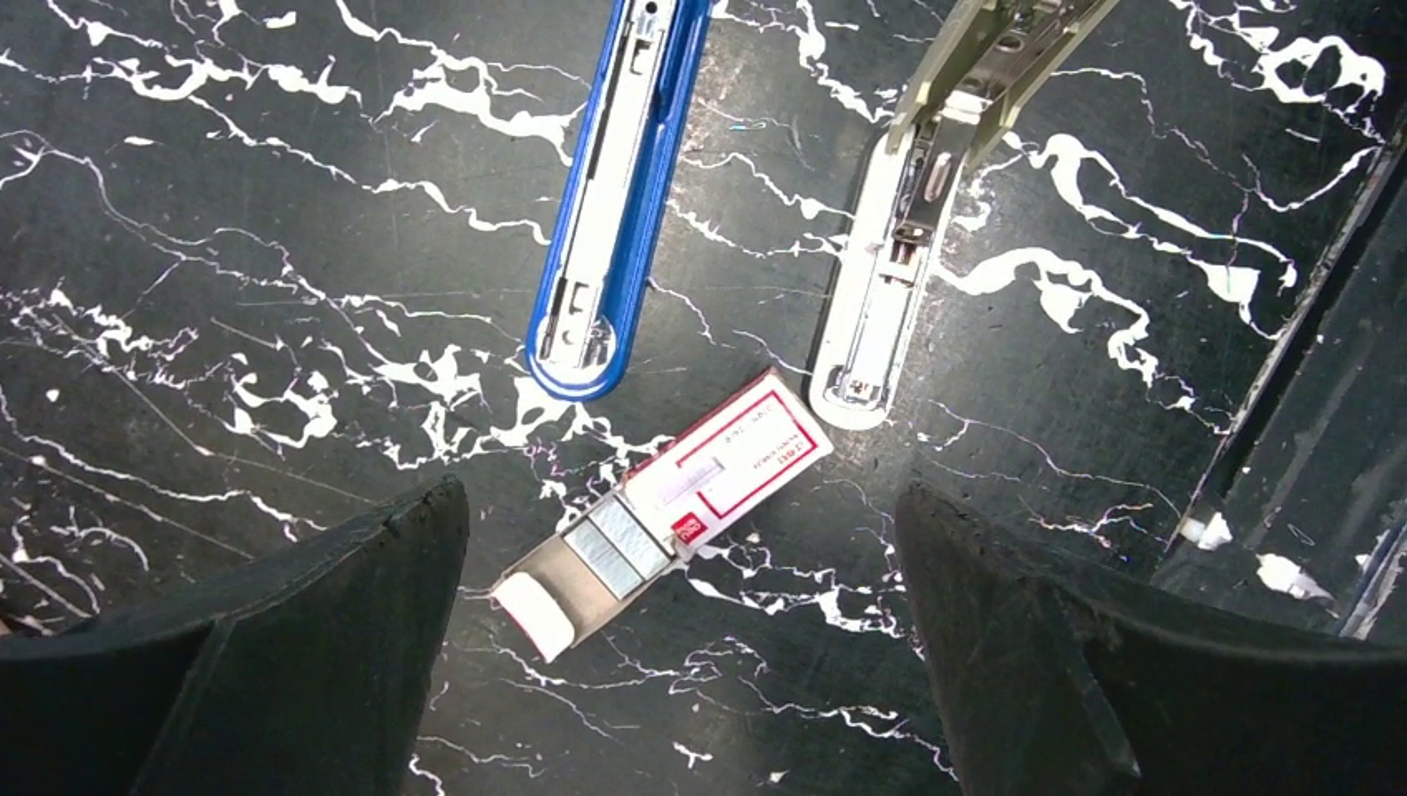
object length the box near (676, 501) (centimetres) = 13.1
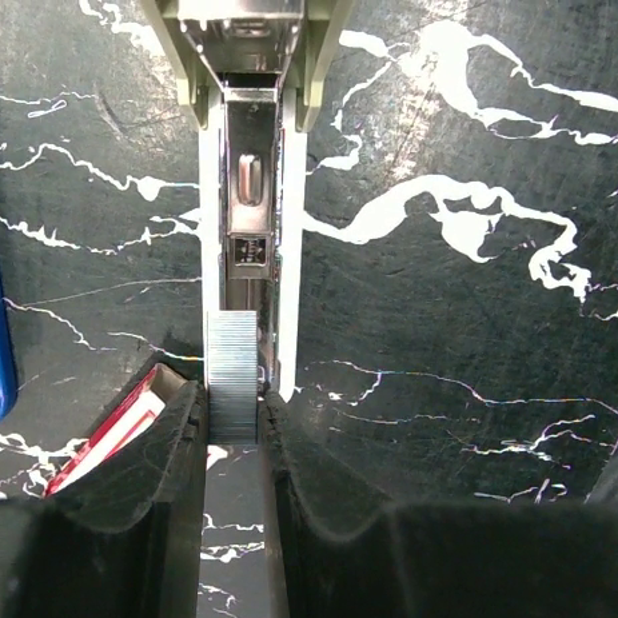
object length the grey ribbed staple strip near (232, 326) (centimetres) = 3.2
